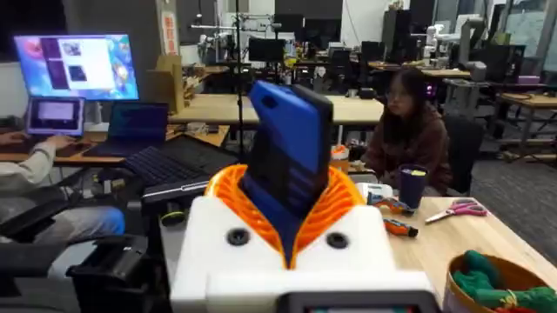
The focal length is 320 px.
Estimate depth: the surface at <89, 221>. Use metres.
1.36 m
Looking at this photo, what's the depth of the surface at <486, 165>? Use metres.
3.14 m
What's the depth to the surface at <58, 299>? Use metres.
0.33 m
Distance, the surface at <89, 221> to the surface at <383, 13>? Use metres.
5.31 m
